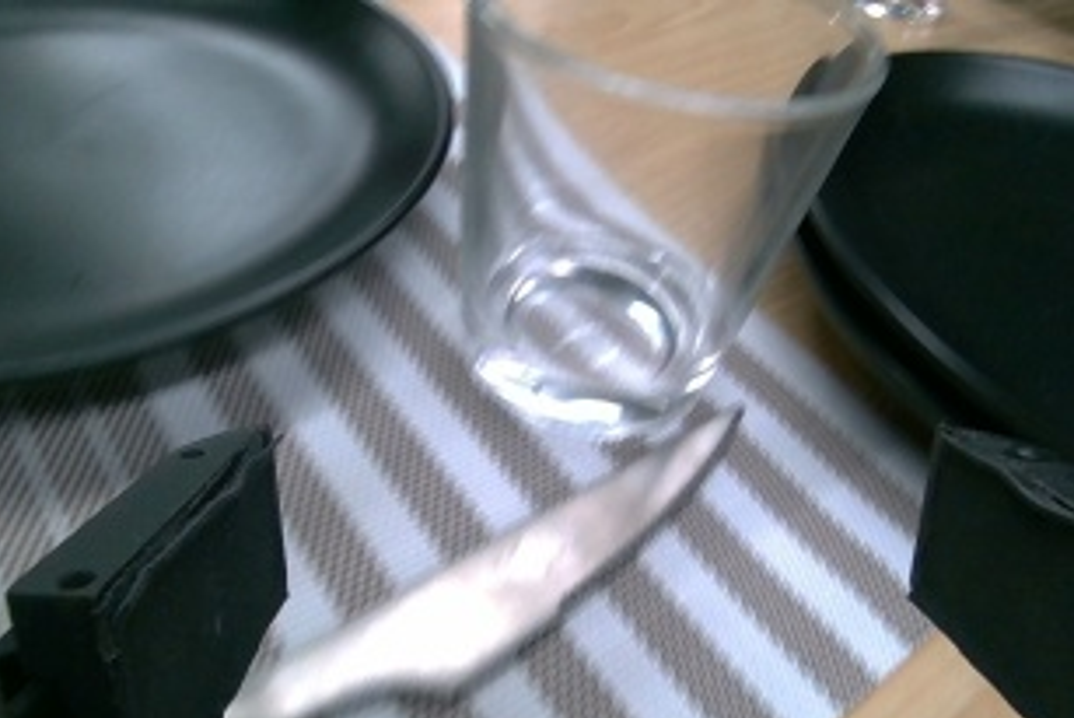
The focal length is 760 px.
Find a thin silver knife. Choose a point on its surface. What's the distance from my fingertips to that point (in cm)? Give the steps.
Where the fingertips would meet: at (594, 470), depth ≈ 11.4 cm
Thin silver knife: at (491, 586), depth ≈ 14.7 cm
Ahead = object depth - fingertip depth = 14.7 - 11.4 = 3.3 cm
Right of the fingertips ≈ -1.7 cm
Down from the fingertips ≈ 2.5 cm
Distance = sqrt(ahead^2 + right^2 + down^2) = sqrt(3.3^2 + (-1.7)^2 + 2.5^2) = 4.5 cm
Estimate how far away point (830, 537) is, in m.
0.168
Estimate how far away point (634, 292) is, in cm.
14.0
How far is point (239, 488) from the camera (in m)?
0.083
